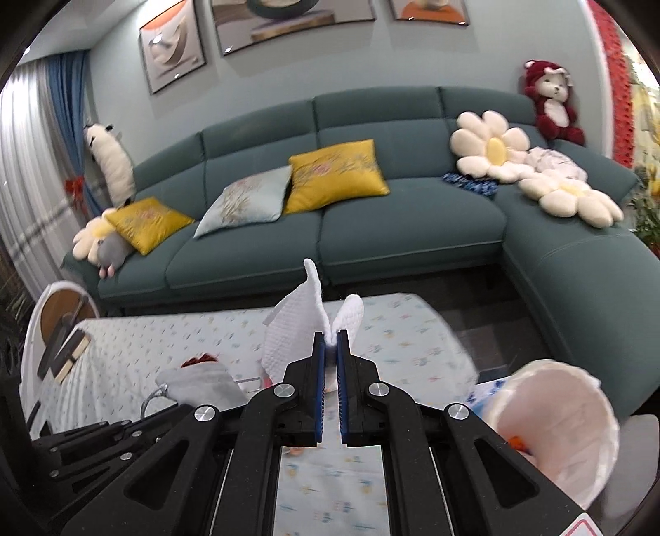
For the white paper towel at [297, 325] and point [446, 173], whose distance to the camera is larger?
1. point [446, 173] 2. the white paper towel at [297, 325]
1
